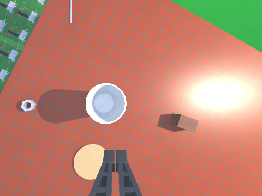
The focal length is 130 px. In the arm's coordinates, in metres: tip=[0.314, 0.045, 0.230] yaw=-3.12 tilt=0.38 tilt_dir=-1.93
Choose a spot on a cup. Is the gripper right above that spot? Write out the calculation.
Cup: at (106, 103)
Going straight down, the gripper lands at: (103, 121)
Offset right in the image ≈ 0.008 m
Offset up in the image ≈ 0.047 m
Image right, in the arm's axes = (cos(yaw), sin(yaw)) = (cos(-3.12), sin(-3.12)) = (-1.000, -0.022)
Image up, in the arm's axes = (-sin(yaw), cos(yaw)) = (0.022, -1.000)
Move = offset right * image right + offset up * image up = 0.008 * (-1.000, -0.022) + 0.047 * (0.022, -1.000) = (-0.007, -0.047) m
New position = tip + move = (0.314, 0.045) + (-0.007, -0.047) = (0.307, -0.002) m
Length of the move = sqrt((-0.007)^2 + (-0.047)^2) = 0.048 m
Lined up (within 0.02 m)? 0.048 >= 0.02, so no
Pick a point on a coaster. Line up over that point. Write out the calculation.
Coaster: at (89, 160)
Going straight down, the gripper lands at: (103, 121)
Offset right in the image ≈ -0.037 m
Offset up in the image ≈ -0.103 m
Image right, in the arm's axes = (cos(yaw), sin(yaw)) = (cos(-3.12), sin(-3.12)) = (-1.000, -0.022)
Image up, in the arm's axes = (-sin(yaw), cos(yaw)) = (0.022, -1.000)
Move = offset right * image right + offset up * image up = -0.037 * (-1.000, -0.022) + (-0.103) * (0.022, -1.000) = (0.035, 0.104) m
New position = tip + move = (0.314, 0.045) + (0.035, 0.104) = (0.349, 0.149) m
Length of the move = sqrt(0.035^2 + 0.104^2) = 0.110 m
Already lined up (within 0.02 m)? 0.110 >= 0.02, so no
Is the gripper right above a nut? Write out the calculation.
Nut: at (25, 106)
Going straight down, the gripper lands at: (103, 121)
Offset right in the image ≈ -0.190 m
Offset up in the image ≈ 0.041 m
Image right, in the arm's axes = (cos(yaw), sin(yaw)) = (cos(-3.12), sin(-3.12)) = (-1.000, -0.022)
Image up, in the arm's axes = (-sin(yaw), cos(yaw)) = (0.022, -1.000)
Move = offset right * image right + offset up * image up = -0.190 * (-1.000, -0.022) + 0.041 * (0.022, -1.000) = (0.191, -0.037) m
New position = tip + move = (0.314, 0.045) + (0.191, -0.037) = (0.505, 0.008) m
Length of the move = sqrt(0.191^2 + (-0.037)^2) = 0.195 m
Lined up (within 0.02 m)? 0.195 >= 0.02, so no
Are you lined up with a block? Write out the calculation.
Block: at (184, 122)
Going straight down, the gripper lands at: (103, 121)
Offset right in the image ≈ 0.216 m
Offset up in the image ≈ -0.006 m
Image right, in the arm's axes = (cos(yaw), sin(yaw)) = (cos(-3.12), sin(-3.12)) = (-1.000, -0.022)
Image up, in the arm's axes = (-sin(yaw), cos(yaw)) = (0.022, -1.000)
Move = offset right * image right + offset up * image up = 0.216 * (-1.000, -0.022) + (-0.006) * (0.022, -1.000) = (-0.216, 0.001) m
New position = tip + move = (0.314, 0.045) + (-0.216, 0.001) = (0.098, 0.046) m
Length of the move = sqrt((-0.216)^2 + 0.001^2) = 0.216 m
Lined up (within 0.02 m)? 0.216 >= 0.02, so no
